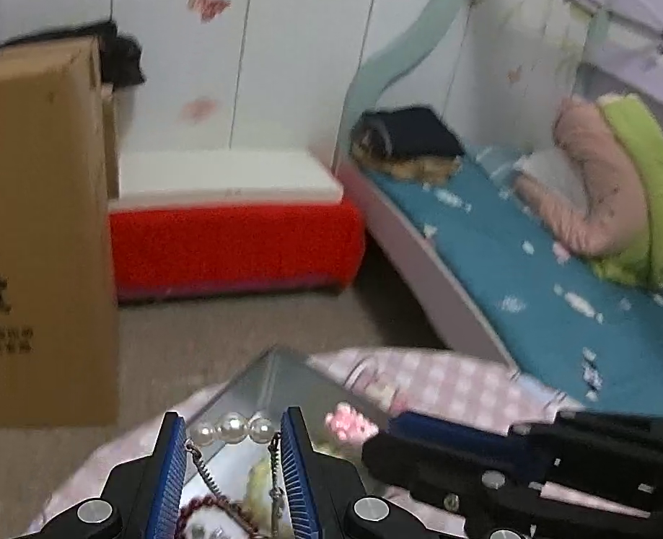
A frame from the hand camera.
camera distance point column 221, row 22 minus point column 50, row 273 - 49.9 centimetres
point column 327, row 105 or point column 190, row 196 in front - point column 190, row 196
camera-nearest of point column 361, row 429 and point column 84, row 112 - point column 361, row 429
depth of point column 586, row 266 - 131.4 centimetres
est. distance point column 84, row 112 to point column 50, row 273 - 29.9 centimetres
